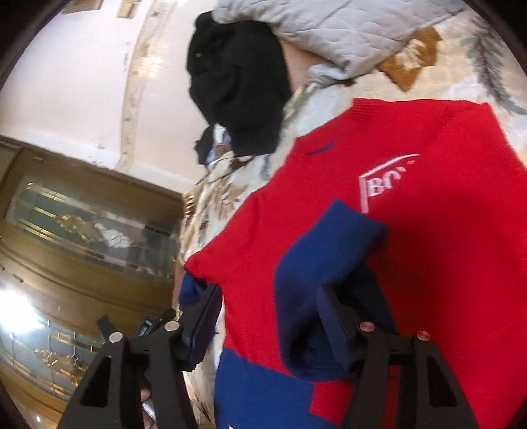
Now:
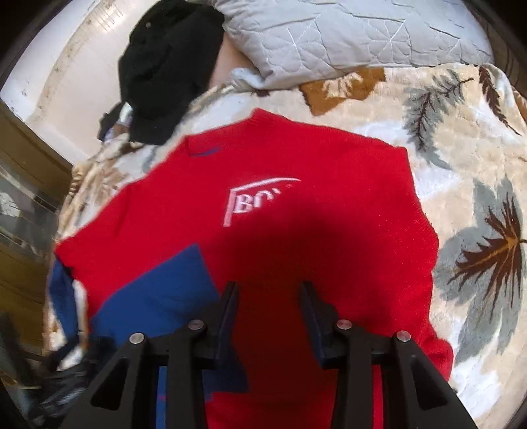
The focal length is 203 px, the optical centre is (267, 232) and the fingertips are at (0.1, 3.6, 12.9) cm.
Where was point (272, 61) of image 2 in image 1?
[344, 51]
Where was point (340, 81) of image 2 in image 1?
[407, 51]
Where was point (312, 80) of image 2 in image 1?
[385, 58]
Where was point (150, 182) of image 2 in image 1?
[274, 187]
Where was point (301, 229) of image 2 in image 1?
[432, 203]
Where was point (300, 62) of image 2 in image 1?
[367, 45]
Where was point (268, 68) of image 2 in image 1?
[343, 58]
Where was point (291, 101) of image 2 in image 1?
[378, 83]
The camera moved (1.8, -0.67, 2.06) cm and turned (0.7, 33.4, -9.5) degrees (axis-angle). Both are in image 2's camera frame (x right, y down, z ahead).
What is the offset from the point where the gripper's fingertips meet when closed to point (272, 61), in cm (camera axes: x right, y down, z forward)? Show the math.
Match in image 1: (344, 51)
Lens distortion: too large to triangulate
Depth: about 18.7 cm
Right of the camera: about 0.7 cm
Down from the camera: about -21.4 cm
Offset = (right, down, depth) - fingertips = (0.7, -21.4, 18.7) - (0.1, 3.6, 12.9) = (0.6, -25.0, 5.8) cm
Is that point where the fingertips would close? no
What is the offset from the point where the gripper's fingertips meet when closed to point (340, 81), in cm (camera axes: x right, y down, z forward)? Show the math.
Match in image 1: (407, 51)
Lens distortion: too large to triangulate
Depth: about 19.2 cm
Right of the camera: about 9.2 cm
Down from the camera: about -19.2 cm
Offset = (right, down, depth) - fingertips = (9.2, -19.2, 19.2) - (0.1, 3.6, 12.9) = (9.1, -22.8, 6.3) cm
Is that point where the fingertips would close? no
